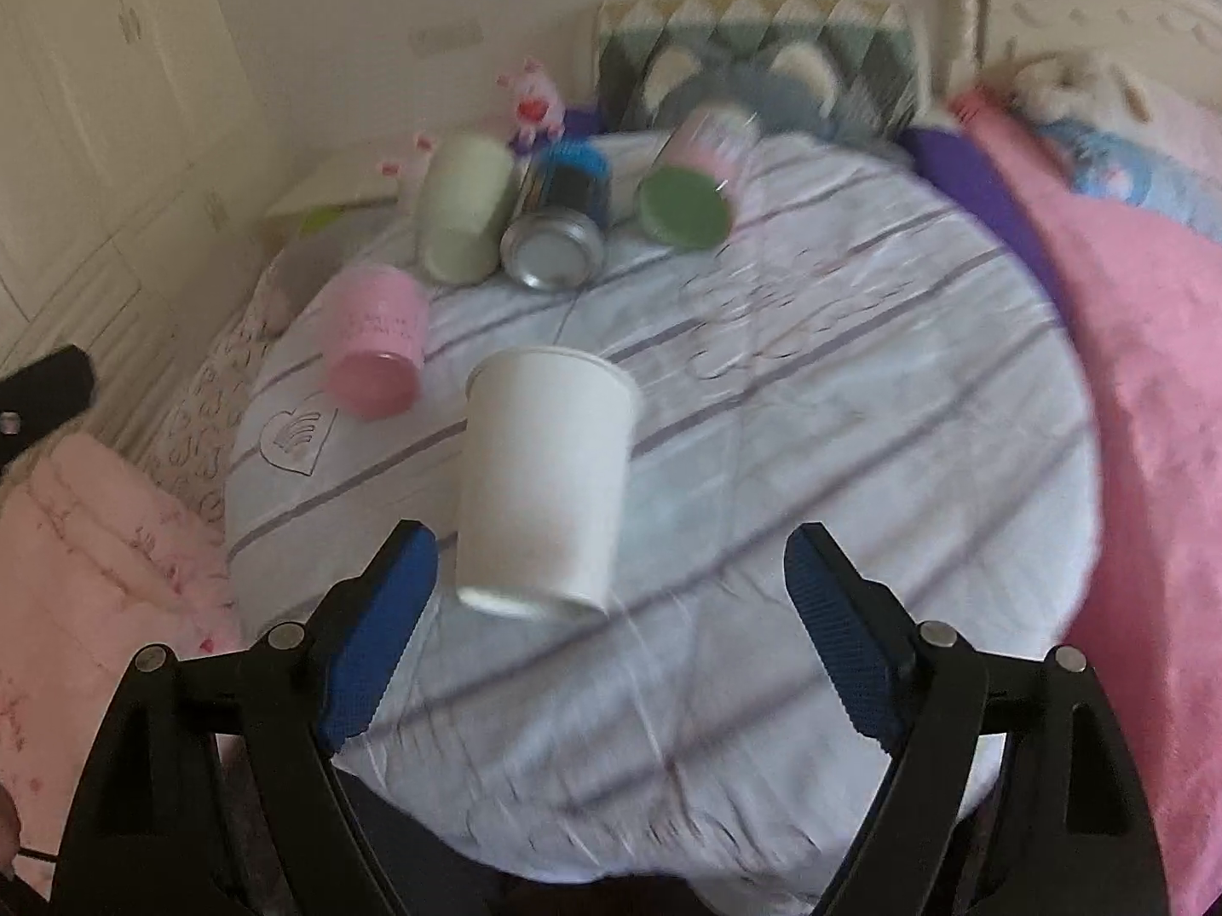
If the arm drove the camera straight at either of the white paper cup at (545,478) or the green lid at the same speed, which would leave less time to stop before impact?
the white paper cup

Suppose a cable pulls the white paper cup at (545,478) and the green lid toward the lens at the same speed. Does the green lid arrive first?
no

From which side of the photo should a sideways-moving cover start so that the green lid stays visible longer than the pale green cup at (458,209), right or left?
left

Would it be a mistake to describe the green lid as being to the right of the pale green cup at (458,209) in this photo?
no

Which side of the frame, left or right, holds the pink cup at (375,352)?
left

